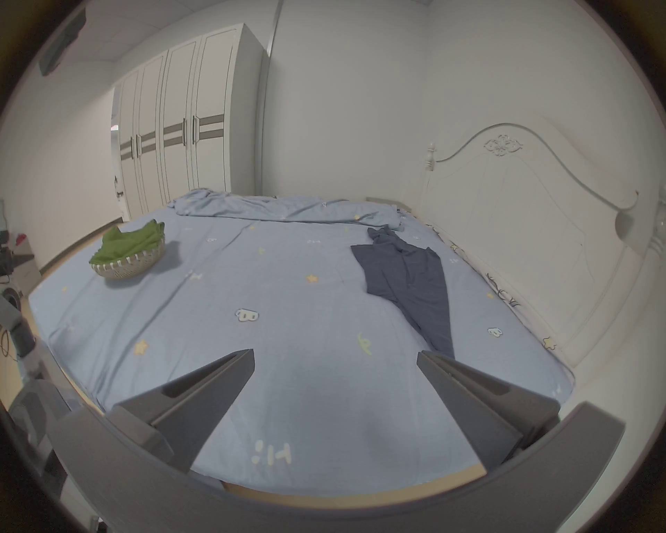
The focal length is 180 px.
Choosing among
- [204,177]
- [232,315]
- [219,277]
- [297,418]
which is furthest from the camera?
[204,177]

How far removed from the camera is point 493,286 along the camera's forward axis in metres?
0.535

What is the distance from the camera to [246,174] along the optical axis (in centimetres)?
149.6

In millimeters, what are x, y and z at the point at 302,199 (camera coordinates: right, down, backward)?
(-183, -417, -1057)

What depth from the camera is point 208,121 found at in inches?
39.16

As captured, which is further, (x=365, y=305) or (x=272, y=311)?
(x=365, y=305)

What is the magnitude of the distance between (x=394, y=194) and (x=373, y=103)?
0.944 meters

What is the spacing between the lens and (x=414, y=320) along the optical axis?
0.368 metres

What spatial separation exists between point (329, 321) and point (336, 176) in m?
1.688

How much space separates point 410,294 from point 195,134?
1.859 meters

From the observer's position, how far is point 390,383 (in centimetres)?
25.5

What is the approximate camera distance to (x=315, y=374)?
261mm

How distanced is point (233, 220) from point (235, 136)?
3.092 feet

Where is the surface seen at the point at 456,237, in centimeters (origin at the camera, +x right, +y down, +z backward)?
(65.9, -15.6, -83.5)

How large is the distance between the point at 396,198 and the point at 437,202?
833 mm

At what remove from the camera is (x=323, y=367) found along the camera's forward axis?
27.3 cm

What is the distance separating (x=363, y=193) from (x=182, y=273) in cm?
174.5

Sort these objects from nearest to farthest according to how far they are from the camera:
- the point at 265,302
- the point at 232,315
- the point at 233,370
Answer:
the point at 233,370 → the point at 232,315 → the point at 265,302

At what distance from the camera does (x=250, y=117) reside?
127.1 centimetres

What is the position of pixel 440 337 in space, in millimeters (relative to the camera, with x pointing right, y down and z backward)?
(223, 146, -321)

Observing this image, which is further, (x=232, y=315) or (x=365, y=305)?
(x=365, y=305)

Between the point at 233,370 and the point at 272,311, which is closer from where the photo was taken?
the point at 233,370

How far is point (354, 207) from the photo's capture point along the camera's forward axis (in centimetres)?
97.9
